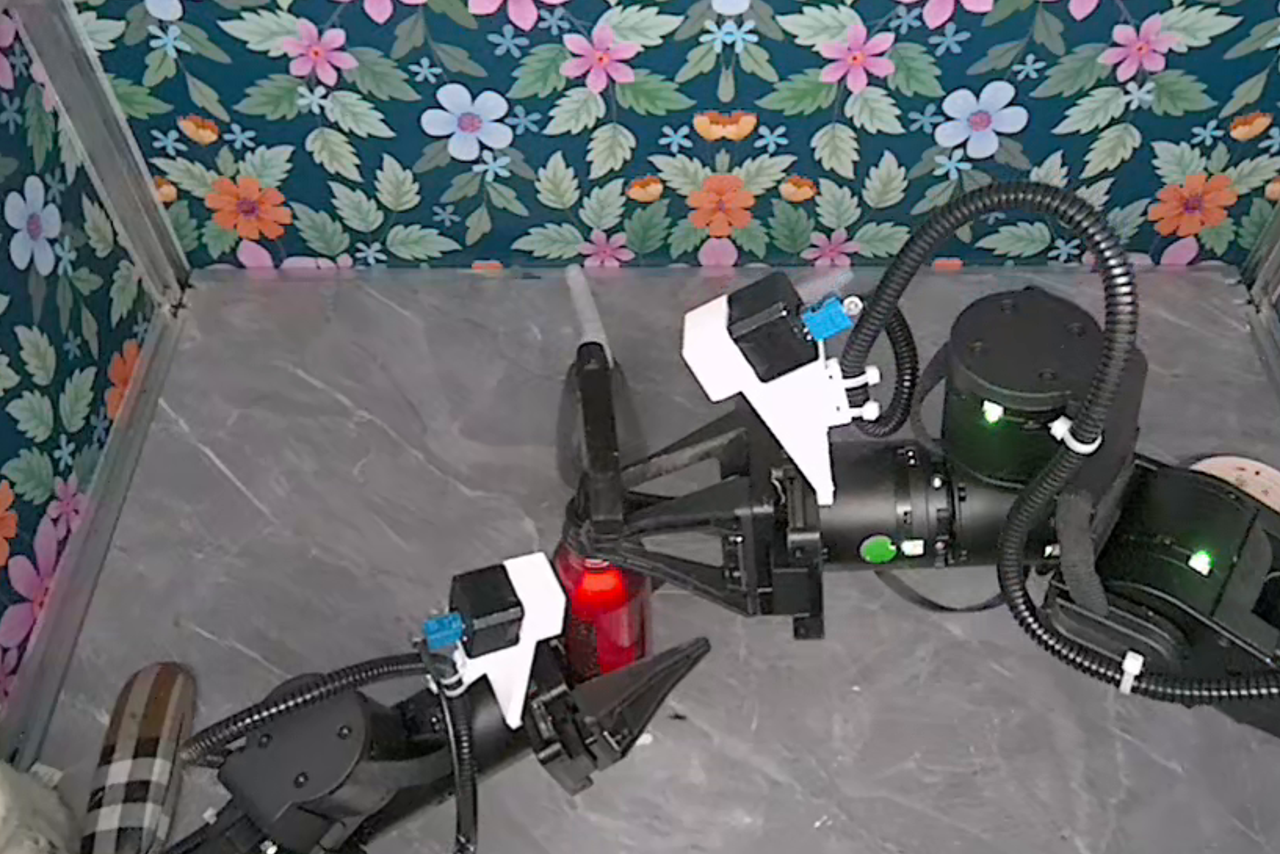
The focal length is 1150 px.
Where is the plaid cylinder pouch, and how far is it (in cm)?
(127, 821), 83.5 cm
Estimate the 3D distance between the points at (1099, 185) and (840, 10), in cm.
35.7
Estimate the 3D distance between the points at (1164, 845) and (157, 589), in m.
0.845
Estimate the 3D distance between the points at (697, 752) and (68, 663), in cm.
52.9
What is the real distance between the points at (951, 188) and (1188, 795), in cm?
61.2
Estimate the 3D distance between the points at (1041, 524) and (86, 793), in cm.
75.0
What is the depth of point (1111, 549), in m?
0.463
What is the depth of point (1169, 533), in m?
0.449
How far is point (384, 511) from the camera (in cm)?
105.3
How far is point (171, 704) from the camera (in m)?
0.896
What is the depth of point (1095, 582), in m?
0.451
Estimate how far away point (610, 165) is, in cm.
116.5
